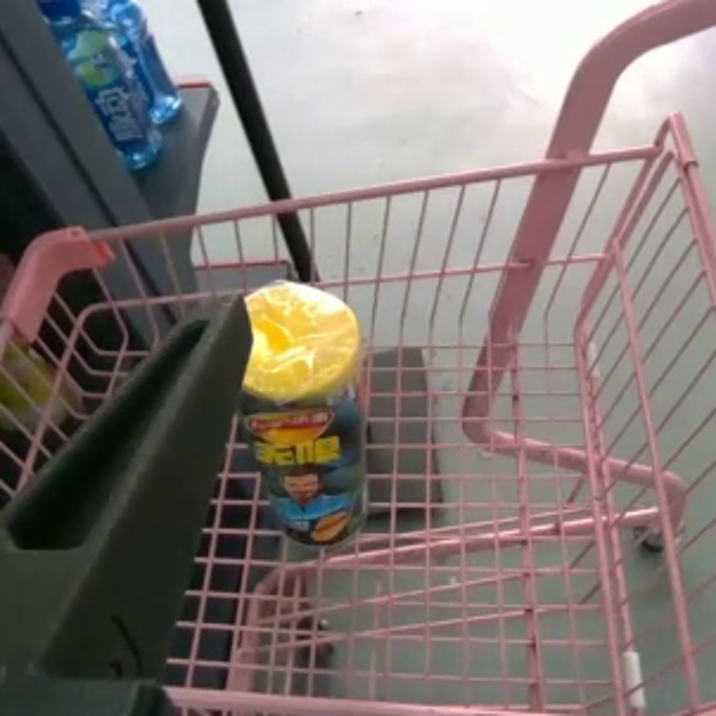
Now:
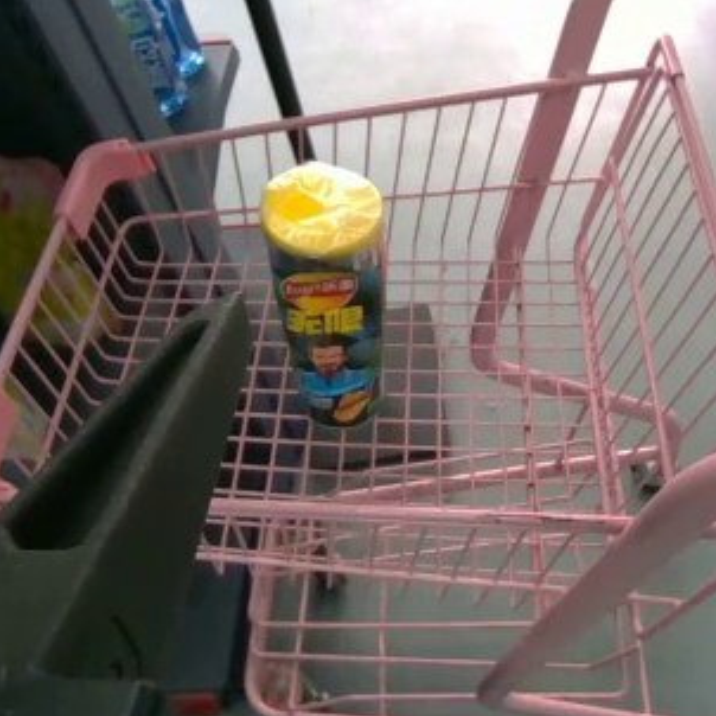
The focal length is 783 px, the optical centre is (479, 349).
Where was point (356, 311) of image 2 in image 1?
[332, 442]
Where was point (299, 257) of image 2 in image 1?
[266, 400]
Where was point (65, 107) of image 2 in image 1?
[16, 184]
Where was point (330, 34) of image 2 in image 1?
[319, 55]
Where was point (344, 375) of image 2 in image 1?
[321, 501]
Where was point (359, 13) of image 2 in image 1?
[348, 33]
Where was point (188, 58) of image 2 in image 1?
[163, 104]
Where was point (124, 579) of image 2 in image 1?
on the gripper
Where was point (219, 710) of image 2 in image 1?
out of view
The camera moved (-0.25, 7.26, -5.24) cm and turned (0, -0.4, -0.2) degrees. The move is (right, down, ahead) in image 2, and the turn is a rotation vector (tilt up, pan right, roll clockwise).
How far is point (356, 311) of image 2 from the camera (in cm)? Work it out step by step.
In image 1: (332, 442)
Lens distortion: small
Without the rotation = (332, 442) rotated by (0, 0.4, 0.2) degrees = (337, 441)
Parallax in y = 441 − 311 = 130 px
Pixels from centre = 441 − 349 = 92 px
Depth = (focal length × move down − pixels from centre × move ahead) ÷ parallax = (783 × 7.26 − 92 × (-5.24)) ÷ 130 = (5684.58 − (-482.08)) ÷ 130 = 6166.66 ÷ 130 = 47.4 cm
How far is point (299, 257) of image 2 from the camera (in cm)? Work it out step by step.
In image 1: (266, 400)
Lens distortion: small
Without the rotation = (266, 400) rotated by (0, 0.4, 0.2) degrees = (272, 399)
Parallax in y = 399 − 257 = 142 px
Pixels from centre = 399 − 349 = 50 px
Depth = (focal length × move down − pixels from centre × move ahead) ÷ parallax = (783 × 7.26 − 50 × (-5.24)) ÷ 142 = (5684.58 − (-262)) ÷ 142 = 5946.58 ÷ 142 = 41.9 cm
